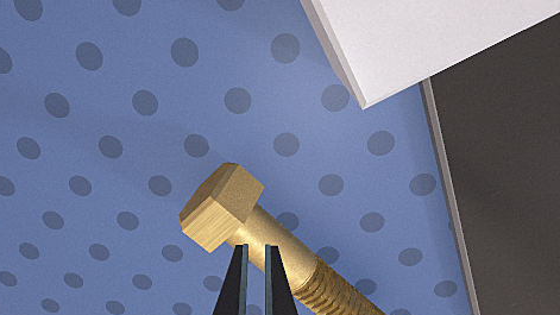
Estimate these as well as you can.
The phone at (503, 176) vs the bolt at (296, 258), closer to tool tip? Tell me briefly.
The bolt.
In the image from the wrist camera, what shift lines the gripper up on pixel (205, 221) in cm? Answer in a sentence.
Slide 2 cm to the left and 0 cm up.
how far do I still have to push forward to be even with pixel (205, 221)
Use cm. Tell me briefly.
Approximately 1 cm.
